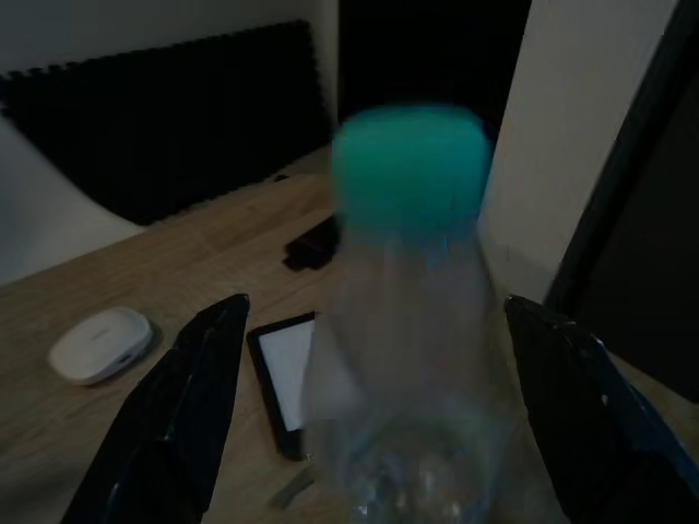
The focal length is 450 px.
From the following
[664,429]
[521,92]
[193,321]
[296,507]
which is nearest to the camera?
[664,429]

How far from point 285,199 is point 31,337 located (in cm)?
26.7

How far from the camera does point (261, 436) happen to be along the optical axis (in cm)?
27.4

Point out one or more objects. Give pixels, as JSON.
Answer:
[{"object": "bottle", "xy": [415, 360]}, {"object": "teal cap", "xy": [411, 165]}]

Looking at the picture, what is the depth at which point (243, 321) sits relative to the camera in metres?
0.102

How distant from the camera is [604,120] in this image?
1.829 feet

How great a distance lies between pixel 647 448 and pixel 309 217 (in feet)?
1.369

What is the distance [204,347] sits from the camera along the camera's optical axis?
80mm

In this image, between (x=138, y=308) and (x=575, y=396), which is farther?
(x=138, y=308)

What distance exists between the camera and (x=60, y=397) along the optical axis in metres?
0.294

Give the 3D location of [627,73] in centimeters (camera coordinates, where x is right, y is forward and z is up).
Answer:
(32.2, 51.7, 21.7)

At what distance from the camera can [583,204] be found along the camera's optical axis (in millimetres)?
628

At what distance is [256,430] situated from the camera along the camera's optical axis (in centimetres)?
27.7

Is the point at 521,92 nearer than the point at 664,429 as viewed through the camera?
No

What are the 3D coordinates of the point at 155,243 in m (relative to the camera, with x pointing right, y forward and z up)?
(-0.195, 0.430, 0.013)

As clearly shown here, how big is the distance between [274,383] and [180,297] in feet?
0.433

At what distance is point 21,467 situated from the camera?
0.847 feet

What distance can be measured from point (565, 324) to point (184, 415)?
0.072m
